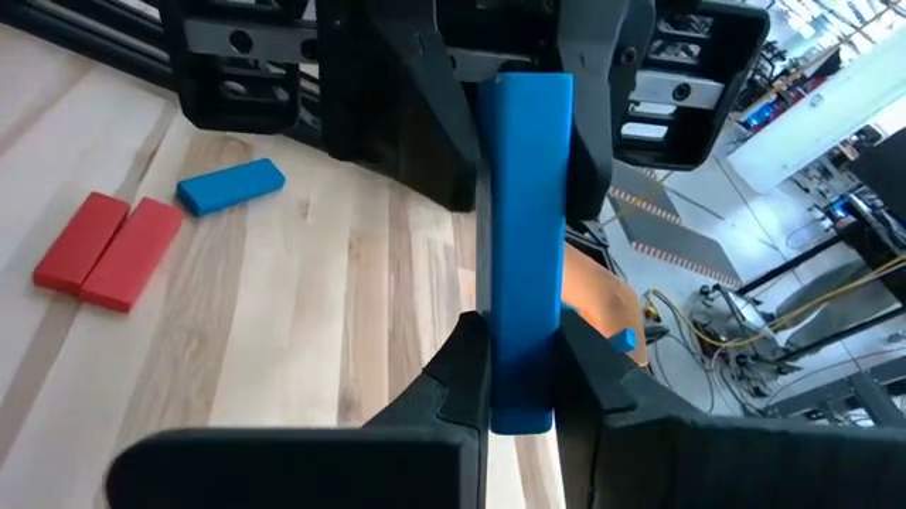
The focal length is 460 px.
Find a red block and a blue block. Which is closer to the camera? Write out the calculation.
Red block: pixel (128, 263), depth ≈ 31.3 cm
Blue block: pixel (213, 191), depth ≈ 38.5 cm
Compare the depths: 31.3 < 38.5
Closer: red block
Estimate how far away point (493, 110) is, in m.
0.087
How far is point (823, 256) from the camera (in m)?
3.259
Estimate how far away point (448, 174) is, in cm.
9.3
